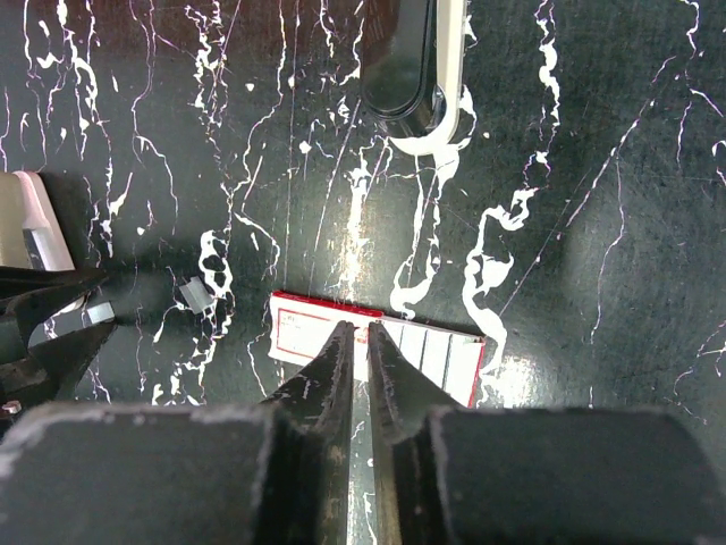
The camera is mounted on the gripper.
| distance between point column 17, row 95 and point column 658, row 130 (meters) | 0.404 |
| point column 17, row 95 distance from viewpoint (meters) | 0.316 |
| point column 630, row 351 camera depth (meters) | 0.214 |
